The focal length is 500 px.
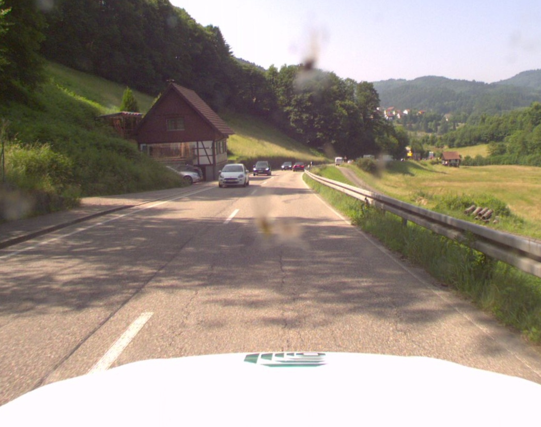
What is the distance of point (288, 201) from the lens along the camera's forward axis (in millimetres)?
19792

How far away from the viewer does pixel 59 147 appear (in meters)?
24.2

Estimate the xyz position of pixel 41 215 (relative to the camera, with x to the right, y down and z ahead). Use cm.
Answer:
(-655, 0, 1449)

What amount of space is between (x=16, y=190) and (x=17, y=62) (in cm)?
2317

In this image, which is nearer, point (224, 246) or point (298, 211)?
point (224, 246)

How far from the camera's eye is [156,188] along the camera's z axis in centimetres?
2918

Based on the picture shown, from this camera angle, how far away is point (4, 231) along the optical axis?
37.0 feet

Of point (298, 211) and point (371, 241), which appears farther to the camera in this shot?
point (298, 211)

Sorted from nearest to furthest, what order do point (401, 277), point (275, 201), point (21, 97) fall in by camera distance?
point (401, 277)
point (275, 201)
point (21, 97)

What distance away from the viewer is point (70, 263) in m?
8.13

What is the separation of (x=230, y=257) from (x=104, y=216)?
27.4 feet

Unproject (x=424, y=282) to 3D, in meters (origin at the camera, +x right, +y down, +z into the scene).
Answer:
(2.01, 0.86, 6.59)

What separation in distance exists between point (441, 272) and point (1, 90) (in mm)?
33271

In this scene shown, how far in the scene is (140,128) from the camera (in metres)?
43.0

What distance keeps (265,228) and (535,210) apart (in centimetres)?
7765

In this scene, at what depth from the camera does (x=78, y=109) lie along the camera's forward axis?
135 feet

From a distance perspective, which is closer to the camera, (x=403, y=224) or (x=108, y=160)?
(x=403, y=224)

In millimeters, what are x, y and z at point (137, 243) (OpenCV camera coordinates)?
(-2613, 563, 10014)

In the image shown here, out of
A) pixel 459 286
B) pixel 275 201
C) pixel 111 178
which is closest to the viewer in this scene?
pixel 459 286

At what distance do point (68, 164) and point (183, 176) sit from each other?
11329 mm

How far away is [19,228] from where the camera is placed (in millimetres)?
11807

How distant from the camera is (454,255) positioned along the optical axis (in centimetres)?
610

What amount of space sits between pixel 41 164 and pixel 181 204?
6780 millimetres
